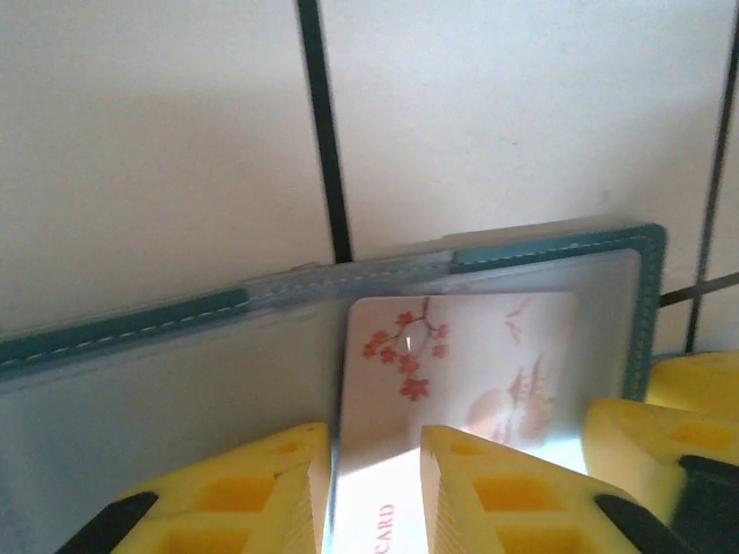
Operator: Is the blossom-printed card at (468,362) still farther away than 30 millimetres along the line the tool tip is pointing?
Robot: No
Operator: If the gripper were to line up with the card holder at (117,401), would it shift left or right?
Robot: For the card holder at (117,401), it's left.
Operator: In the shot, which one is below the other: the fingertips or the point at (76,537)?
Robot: In the shot, the point at (76,537) is below the fingertips.
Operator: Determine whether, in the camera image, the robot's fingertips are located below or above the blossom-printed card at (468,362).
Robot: In the camera image, the robot's fingertips are below the blossom-printed card at (468,362).
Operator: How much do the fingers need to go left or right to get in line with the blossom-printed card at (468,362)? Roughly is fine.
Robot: From here, 0.02 metres right.
